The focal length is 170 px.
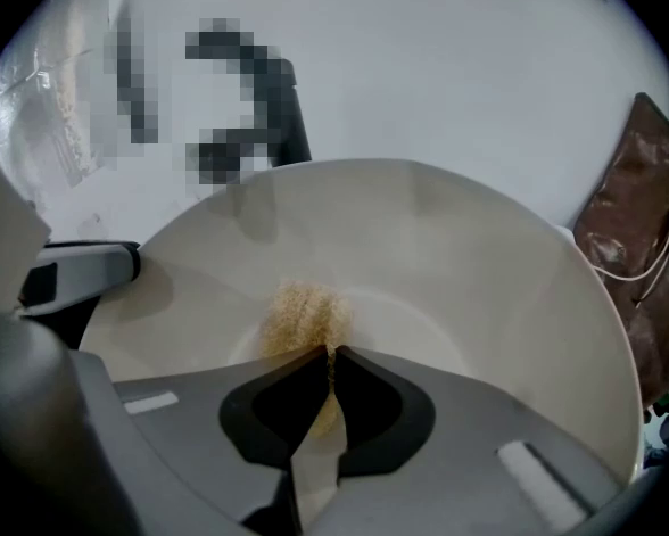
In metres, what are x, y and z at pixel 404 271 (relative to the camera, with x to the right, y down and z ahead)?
(0.056, 0.003, 0.132)

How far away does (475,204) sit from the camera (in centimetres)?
9.2

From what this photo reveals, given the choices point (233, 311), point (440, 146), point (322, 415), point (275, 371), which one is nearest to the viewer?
point (275, 371)

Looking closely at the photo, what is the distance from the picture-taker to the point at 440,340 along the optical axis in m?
0.115

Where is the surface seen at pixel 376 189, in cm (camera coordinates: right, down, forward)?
(3.0, -5.7, 11.6)

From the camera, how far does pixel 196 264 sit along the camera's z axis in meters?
0.106

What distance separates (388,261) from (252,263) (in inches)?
4.32

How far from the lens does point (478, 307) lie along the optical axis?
4.11 inches

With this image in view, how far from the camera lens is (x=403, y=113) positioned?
14.8 cm

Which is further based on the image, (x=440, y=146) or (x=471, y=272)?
(x=440, y=146)

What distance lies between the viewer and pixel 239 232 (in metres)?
0.120

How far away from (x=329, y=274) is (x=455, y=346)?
0.116 m

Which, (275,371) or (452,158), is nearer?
(275,371)

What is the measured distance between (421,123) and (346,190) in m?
0.145

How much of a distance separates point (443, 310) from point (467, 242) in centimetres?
5.4

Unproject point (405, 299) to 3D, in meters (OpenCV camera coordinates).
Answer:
(0.057, 0.026, 0.132)

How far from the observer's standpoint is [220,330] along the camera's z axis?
12.1 cm

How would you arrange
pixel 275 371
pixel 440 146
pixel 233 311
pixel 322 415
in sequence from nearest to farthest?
1. pixel 275 371
2. pixel 322 415
3. pixel 233 311
4. pixel 440 146

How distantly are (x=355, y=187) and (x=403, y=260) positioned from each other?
67 millimetres

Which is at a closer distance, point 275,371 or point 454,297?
point 275,371

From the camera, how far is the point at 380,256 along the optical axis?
0.443ft

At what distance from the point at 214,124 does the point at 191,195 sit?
0.491 feet

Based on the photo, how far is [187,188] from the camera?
0.278 meters
